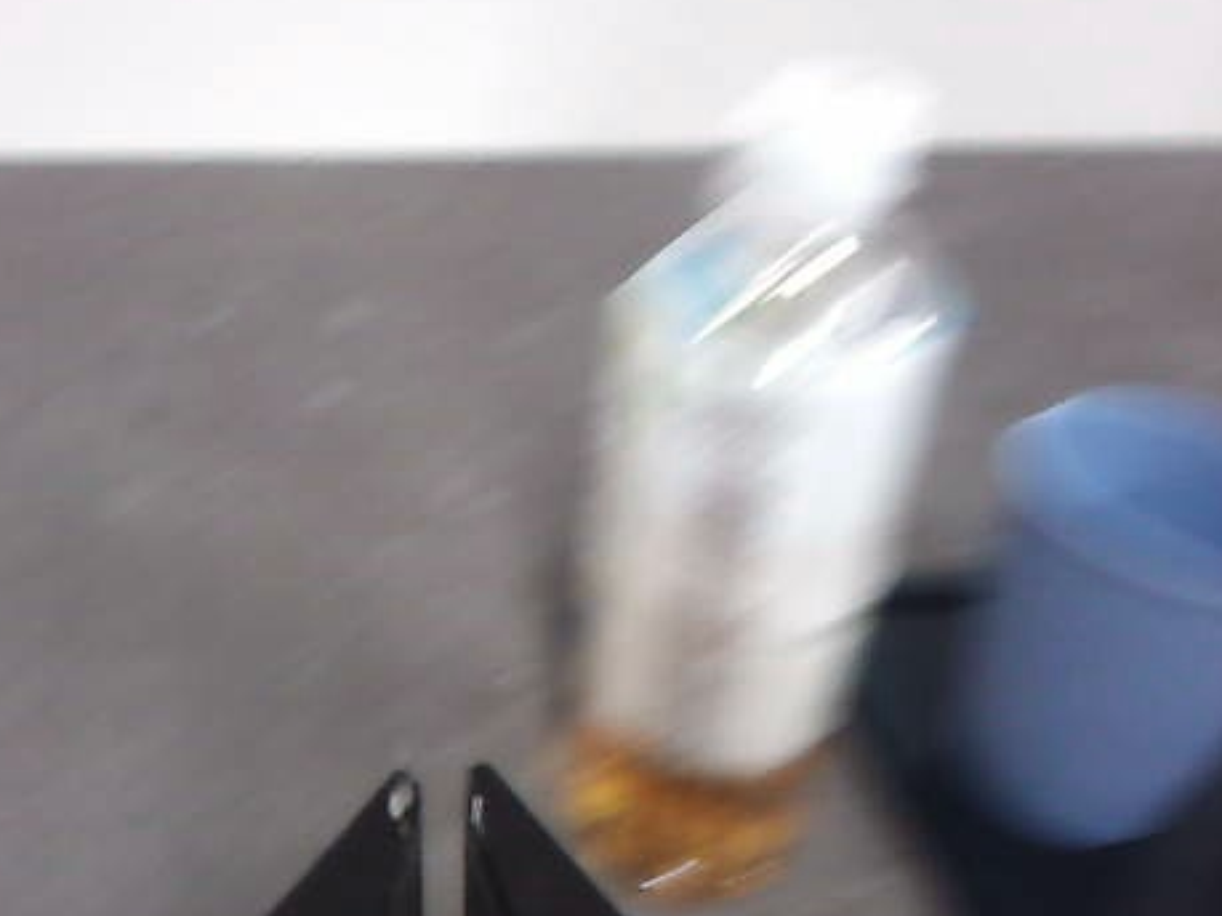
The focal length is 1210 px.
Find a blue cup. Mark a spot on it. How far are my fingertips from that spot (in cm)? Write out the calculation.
Where the fingertips would meet: pixel (455, 805), depth ≈ 12.3 cm
Blue cup: pixel (1122, 675), depth ≈ 29.8 cm
Forward = object depth − fingertip depth = 29.8 − 12.3 = 17.5 cm
Right of the fingertips ≈ 16.4 cm
Down from the fingertips ≈ 1.0 cm
Total distance = √(forward² + right² + down²) = √(17.5² + 16.4² + 1.0²) = 24.0 cm
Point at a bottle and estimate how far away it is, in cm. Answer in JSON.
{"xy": [778, 347], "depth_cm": 22.2}
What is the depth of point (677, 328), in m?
0.233
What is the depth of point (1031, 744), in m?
0.328
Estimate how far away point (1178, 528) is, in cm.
33.7
